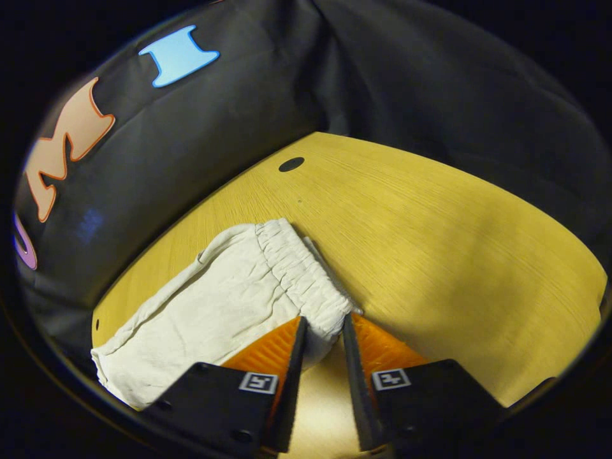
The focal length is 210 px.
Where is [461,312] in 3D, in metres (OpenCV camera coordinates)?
(0.120, 0.074, 0.112)

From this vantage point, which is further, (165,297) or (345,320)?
(165,297)

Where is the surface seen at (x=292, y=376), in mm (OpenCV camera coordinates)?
(-7, 72, 67)

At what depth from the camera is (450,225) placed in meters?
0.172

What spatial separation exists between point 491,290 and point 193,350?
0.943ft

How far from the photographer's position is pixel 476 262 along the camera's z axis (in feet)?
0.437

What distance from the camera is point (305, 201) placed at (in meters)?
0.299

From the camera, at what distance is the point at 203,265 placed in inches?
9.53

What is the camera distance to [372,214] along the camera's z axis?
0.229 meters

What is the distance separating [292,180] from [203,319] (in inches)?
11.54

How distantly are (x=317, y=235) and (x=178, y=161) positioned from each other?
0.432m

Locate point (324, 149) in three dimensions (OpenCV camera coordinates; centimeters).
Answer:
(3.9, -20.0, 41.8)

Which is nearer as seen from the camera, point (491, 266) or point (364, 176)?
point (491, 266)

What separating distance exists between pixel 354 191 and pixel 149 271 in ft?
1.550

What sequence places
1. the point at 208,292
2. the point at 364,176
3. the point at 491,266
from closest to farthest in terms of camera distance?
1. the point at 491,266
2. the point at 208,292
3. the point at 364,176

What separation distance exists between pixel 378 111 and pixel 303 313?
596mm

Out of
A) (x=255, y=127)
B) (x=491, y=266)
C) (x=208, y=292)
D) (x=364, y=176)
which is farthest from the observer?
(x=255, y=127)

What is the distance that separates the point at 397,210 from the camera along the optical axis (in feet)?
0.714

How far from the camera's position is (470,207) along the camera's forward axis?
0.573 ft

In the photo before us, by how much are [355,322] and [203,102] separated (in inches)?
21.83

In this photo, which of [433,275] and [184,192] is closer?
[433,275]

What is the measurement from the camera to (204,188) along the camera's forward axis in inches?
19.38

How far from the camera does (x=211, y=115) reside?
15.10 inches
